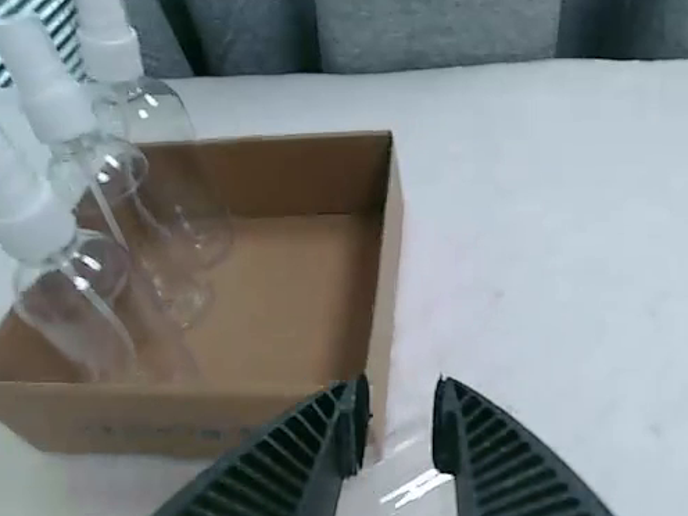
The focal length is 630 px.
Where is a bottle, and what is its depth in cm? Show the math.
Location: (79, 290)
Edge pixels: (19, 314), (97, 233)
Apparent span = √((97 − 19)² + (314 − 233)²) = 112 px
Real span ≈ 3.7 cm
Distance = focal length × real span ÷ apparent span = 630 × 3.7 ÷ 112 = 20.8 cm
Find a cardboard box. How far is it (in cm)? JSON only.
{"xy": [298, 322], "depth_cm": 31.2}
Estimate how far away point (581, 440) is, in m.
0.254
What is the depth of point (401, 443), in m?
0.265
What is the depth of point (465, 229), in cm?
34.0
